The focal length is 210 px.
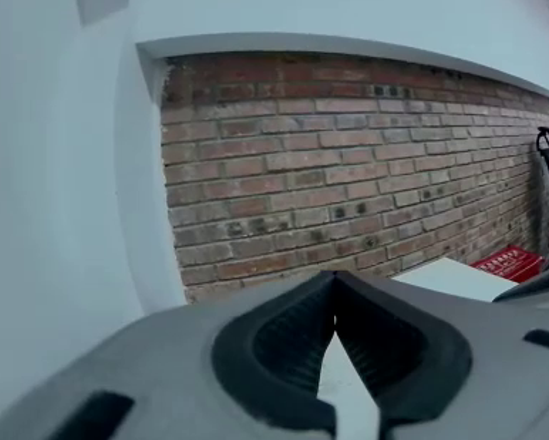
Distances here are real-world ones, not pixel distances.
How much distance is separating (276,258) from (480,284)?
1.760 feet

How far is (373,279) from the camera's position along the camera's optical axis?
98mm

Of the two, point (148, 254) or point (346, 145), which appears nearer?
point (148, 254)

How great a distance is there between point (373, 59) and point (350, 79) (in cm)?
14.5

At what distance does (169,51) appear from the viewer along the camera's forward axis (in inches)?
18.97

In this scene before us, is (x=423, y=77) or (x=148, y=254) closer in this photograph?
(x=148, y=254)

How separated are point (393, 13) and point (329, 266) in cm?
88.0

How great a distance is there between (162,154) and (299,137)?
1.353 feet

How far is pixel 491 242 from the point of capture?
74.4cm

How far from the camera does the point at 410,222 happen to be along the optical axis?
68.8cm

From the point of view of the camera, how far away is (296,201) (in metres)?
0.650

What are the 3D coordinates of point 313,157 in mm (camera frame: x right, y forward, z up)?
(116, 632, 191)

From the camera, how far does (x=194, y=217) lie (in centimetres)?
64.1

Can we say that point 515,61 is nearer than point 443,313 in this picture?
No

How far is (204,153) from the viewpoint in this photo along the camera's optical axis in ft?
2.014

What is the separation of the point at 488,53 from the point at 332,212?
102.3 cm

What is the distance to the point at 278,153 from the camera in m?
0.625

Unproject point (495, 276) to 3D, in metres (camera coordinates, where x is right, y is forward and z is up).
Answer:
(0.462, 0.323, -0.161)

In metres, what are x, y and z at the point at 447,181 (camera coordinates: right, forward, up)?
(0.688, 0.675, 0.125)

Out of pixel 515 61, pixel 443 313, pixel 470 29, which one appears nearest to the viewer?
pixel 443 313

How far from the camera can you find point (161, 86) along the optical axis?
1.861ft

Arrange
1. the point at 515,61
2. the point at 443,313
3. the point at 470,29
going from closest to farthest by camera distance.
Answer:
the point at 443,313 < the point at 470,29 < the point at 515,61

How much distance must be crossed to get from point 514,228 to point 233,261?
1415 mm
